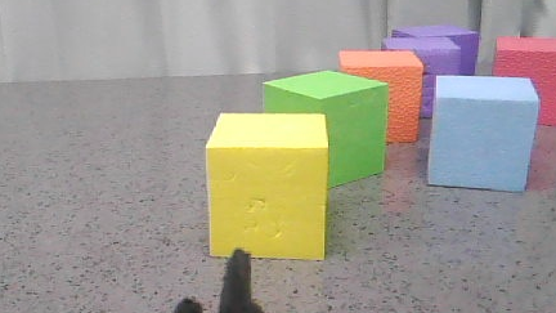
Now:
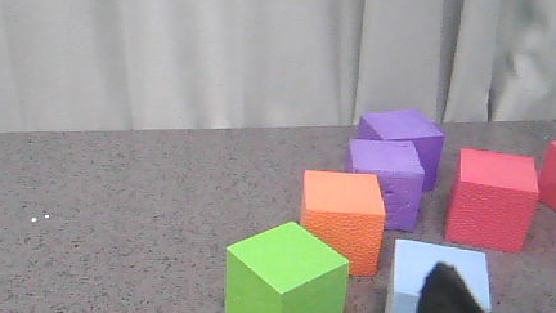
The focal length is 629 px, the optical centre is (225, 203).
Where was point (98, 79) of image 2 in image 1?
[134, 24]
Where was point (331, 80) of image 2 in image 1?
[361, 20]
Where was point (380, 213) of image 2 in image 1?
[418, 65]
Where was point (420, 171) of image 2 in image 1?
[456, 48]
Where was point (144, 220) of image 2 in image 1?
[180, 120]
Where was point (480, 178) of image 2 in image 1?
[519, 48]
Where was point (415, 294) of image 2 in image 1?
[460, 98]
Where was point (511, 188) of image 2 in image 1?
[551, 51]
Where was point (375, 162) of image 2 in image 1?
[410, 46]
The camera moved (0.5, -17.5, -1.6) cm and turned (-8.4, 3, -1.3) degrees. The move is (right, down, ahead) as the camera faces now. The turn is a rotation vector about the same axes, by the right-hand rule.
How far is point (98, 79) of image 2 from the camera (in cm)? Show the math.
In image 1: (134, 24)
Lens distortion: small
Without the rotation = (134, 24) rotated by (8.4, -3, 1.3) degrees = (99, -86)
Shift in y = -86 - 79 = -165 px
Pixels from centre = -86 - 203 = -289 px
Depth = (focal length × move down - pixels from centre × move ahead) / shift = (629 × (-17.5) - (-289) × (-1.6)) / (-165) = (-11007.5 - 462.4) / (-165) = -11469.9 / (-165) = 69.5 cm
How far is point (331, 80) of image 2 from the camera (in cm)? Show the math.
In image 1: (361, 20)
Lens distortion: small
Without the rotation = (361, 20) rotated by (8.4, -3, 1.3) degrees = (339, -80)
Shift in y = -80 - 80 = -160 px
Pixels from centre = -80 - 203 = -283 px
Depth = (focal length × move down - pixels from centre × move ahead) / shift = (629 × (-17.5) - (-283) × (-1.6)) / (-160) = (-11007.5 - 452.8) / (-160) = -11460.3 / (-160) = 71.6 cm
